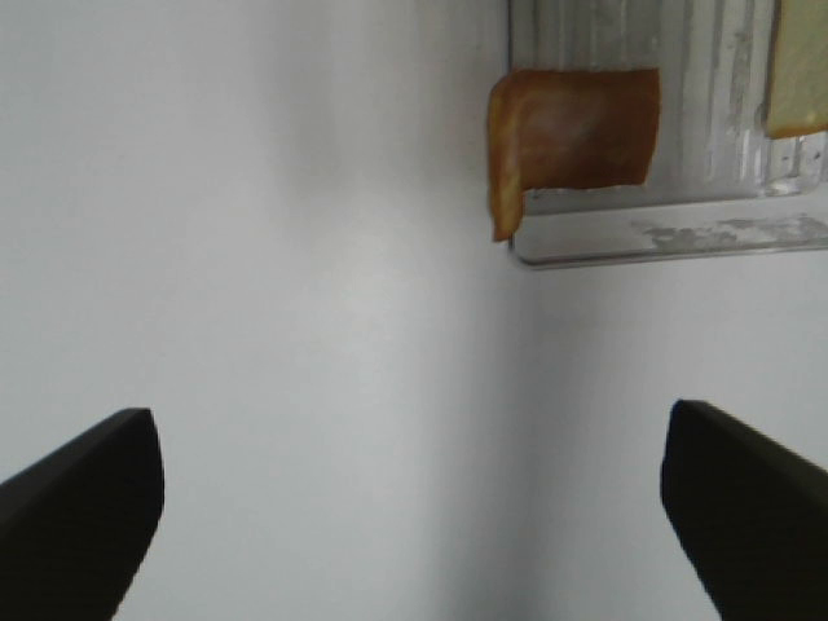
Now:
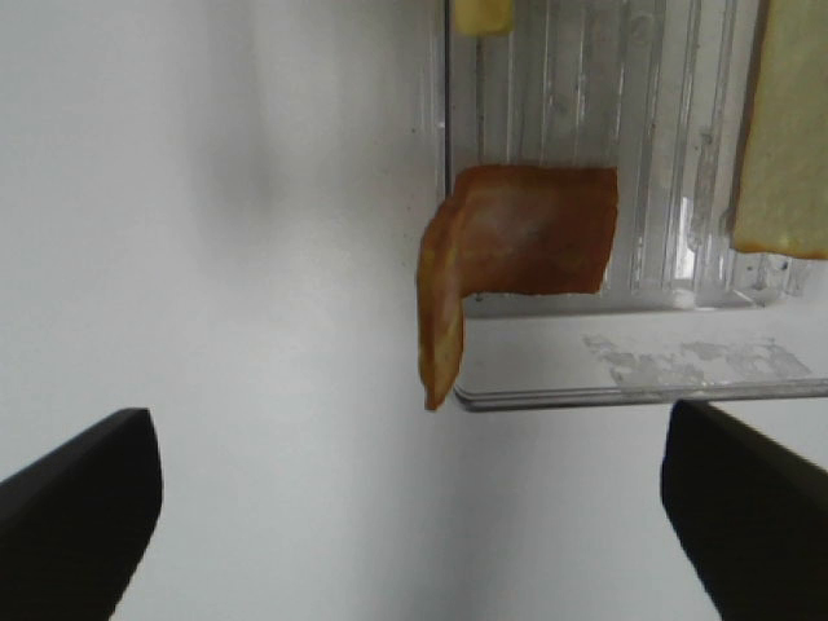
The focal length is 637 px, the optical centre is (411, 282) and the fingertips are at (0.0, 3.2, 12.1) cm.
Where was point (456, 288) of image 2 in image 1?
[517, 152]
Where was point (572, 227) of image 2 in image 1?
[619, 123]
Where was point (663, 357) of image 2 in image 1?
[701, 229]
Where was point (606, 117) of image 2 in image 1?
[648, 22]
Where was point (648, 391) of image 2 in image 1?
[686, 250]
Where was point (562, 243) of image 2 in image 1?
[610, 140]
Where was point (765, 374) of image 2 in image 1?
[793, 235]
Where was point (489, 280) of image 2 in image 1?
[545, 175]
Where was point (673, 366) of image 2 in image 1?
[710, 234]
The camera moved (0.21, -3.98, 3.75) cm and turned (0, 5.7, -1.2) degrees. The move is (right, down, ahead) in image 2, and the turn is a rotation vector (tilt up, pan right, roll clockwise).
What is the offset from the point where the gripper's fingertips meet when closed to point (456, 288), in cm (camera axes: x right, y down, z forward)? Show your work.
Match in image 1: (517, 152)
Lens distortion: small
With the camera's turn undone = (517, 152) rotated by (0, -5.7, 1.2) degrees = (455, 155)
Shift in y = 155 − 288 = -133 px
Pixels from centre = 155 − 282 = -127 px
Depth = (focal length × move down − pixels from centre × move ahead) / shift = (637 × (-3.98) − (-127) × 3.75) / (-133) = (-2535.26 − (-476.25)) / (-133) = -2059.01 / (-133) = 15.5 cm
Right of the camera = (x − centre x) × depth / focal length = (456 − 411) × 15.5 / 637 = 1.1 cm
Down from the camera = (y − centre y) × depth / focal length = (288 − 282) × 15.5 / 637 = 0.1 cm
From the fingertips = (right, down, depth) − fingertips = (1.1, 0.1, 15.5) − (0.0, 3.2, 12.1) = (1.1, -3.1, 3.4) cm
Between the fingers? no
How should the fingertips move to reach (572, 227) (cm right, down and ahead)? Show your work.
Match in image 1: (619, 123)
Lens distortion: small
With the camera's turn undone = (619, 123) rotated by (0, -5.7, 1.2) degrees = (554, 131)
Shift in y = 131 − 227 = -96 px
Pixels from centre = 131 − 282 = -151 px
Depth = (focal length × move down − pixels from centre × move ahead) / shift = (637 × (-3.98) − (-151) × 3.75) / (-96) = (-2535.26 − (-566.25)) / (-96) = -1969.01 / (-96) = 20.5 cm
Right of the camera = (x − centre x) × depth / focal length = (572 − 411) × 20.5 / 637 = 5.2 cm
Down from the camera = (y − centre y) × depth / focal length = (227 − 282) × 20.5 / 637 = -1.8 cm
From the fingertips = (right, down, depth) − fingertips = (5.2, -1.8, 20.5) − (0.0, 3.2, 12.1) = (5.2, -5.0, 8.4) cm
Between the fingers? no
